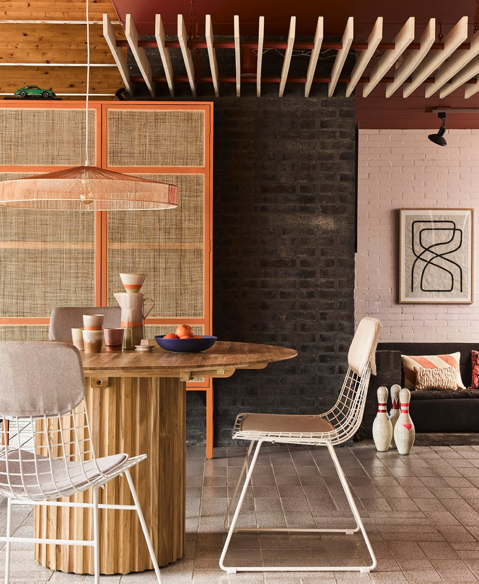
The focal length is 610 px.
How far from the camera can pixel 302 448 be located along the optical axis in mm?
4562

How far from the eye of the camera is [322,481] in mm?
3764

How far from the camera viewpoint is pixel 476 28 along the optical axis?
11.9 ft

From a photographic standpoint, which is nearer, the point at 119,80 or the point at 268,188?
the point at 268,188

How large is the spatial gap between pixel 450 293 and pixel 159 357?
15.8ft

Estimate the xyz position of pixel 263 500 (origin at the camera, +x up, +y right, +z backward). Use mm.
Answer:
(-1163, 135, -3389)

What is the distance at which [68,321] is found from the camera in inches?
139

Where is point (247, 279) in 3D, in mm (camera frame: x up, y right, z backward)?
(97, 63, -4676)

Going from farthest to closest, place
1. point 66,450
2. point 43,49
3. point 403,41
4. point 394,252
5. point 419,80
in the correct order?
point 394,252
point 43,49
point 419,80
point 403,41
point 66,450

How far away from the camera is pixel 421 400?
5.22 meters

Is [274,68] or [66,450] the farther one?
[274,68]

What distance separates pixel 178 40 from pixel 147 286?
1.90m

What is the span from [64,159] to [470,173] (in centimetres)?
438

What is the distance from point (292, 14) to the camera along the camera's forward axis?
13.6 feet

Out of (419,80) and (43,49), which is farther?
(43,49)

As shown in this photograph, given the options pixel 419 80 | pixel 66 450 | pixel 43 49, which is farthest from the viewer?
pixel 43 49

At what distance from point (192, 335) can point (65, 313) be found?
1127 millimetres

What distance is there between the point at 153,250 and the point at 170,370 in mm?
2186

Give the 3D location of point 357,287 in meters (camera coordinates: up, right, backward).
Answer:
(0.05, 1.28, -6.62)

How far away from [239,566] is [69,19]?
4245mm

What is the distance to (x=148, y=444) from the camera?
247 centimetres

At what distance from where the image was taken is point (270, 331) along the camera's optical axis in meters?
4.68

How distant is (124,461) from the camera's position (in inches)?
81.0
